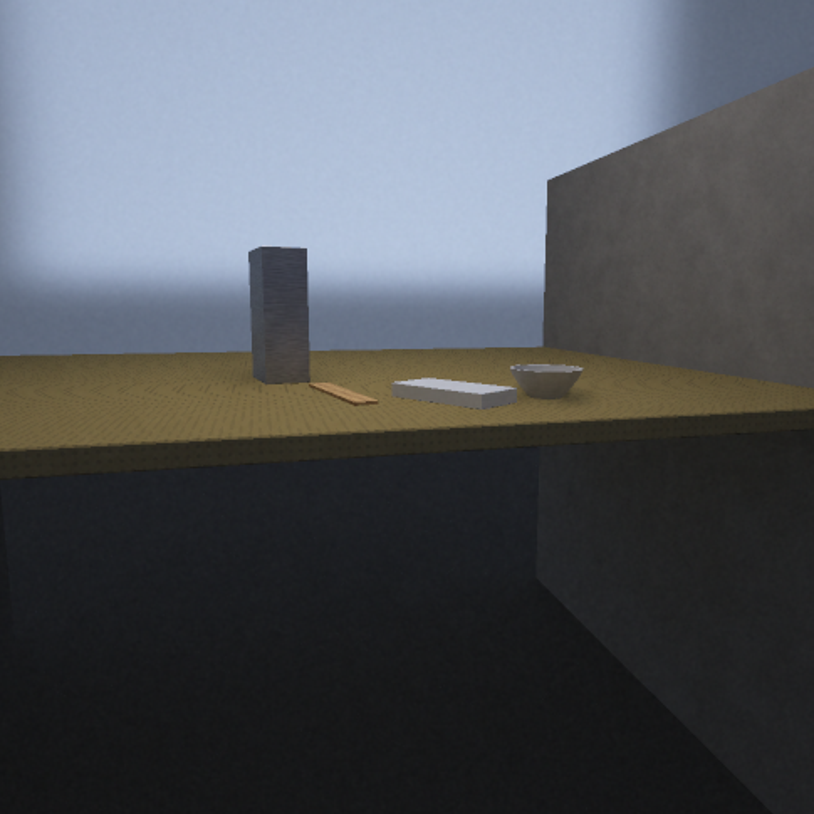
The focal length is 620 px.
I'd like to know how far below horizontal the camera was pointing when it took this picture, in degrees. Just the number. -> 10
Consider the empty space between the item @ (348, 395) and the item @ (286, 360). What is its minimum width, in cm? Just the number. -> 5
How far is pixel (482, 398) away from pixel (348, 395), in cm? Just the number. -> 21
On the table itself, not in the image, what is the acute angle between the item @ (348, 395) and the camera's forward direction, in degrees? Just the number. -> 25
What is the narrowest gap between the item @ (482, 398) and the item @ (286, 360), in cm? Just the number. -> 22
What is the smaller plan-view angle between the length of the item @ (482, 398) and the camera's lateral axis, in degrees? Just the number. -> 44
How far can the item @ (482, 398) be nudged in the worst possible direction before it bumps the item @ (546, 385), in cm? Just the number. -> 3
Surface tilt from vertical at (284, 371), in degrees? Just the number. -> 0
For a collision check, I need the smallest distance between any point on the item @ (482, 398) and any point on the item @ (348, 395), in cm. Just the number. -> 4
